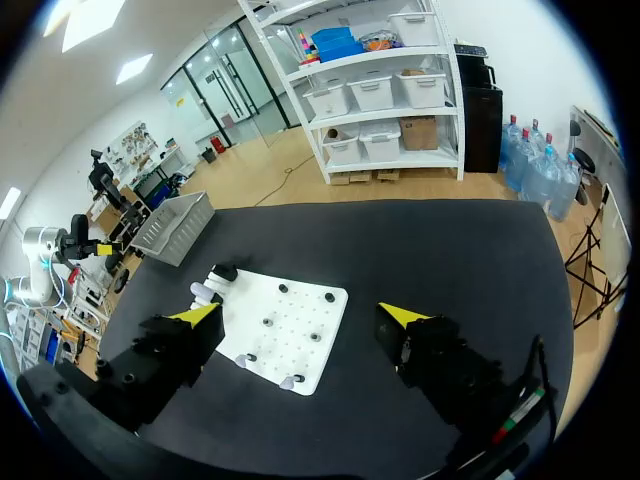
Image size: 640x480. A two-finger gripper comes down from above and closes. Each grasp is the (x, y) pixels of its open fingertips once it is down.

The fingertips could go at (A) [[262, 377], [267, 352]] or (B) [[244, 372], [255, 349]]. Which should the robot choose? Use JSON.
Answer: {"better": "B", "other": "misses"}

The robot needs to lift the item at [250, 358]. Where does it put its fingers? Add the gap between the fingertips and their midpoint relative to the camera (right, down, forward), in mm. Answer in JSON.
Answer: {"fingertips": [[247, 373], [252, 349]], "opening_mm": 38, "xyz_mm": [-82, 182, 253]}

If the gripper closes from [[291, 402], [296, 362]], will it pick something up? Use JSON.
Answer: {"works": true}

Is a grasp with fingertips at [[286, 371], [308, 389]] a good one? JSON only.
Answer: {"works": true}

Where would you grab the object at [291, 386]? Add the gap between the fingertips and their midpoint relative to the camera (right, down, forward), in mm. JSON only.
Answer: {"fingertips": [[285, 373], [306, 390]], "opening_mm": 37, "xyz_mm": [-14, 185, 216]}

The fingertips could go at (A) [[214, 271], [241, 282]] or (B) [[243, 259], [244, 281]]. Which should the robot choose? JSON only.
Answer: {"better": "A", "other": "slips"}

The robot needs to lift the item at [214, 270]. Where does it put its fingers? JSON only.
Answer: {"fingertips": [[235, 264], [237, 285]]}

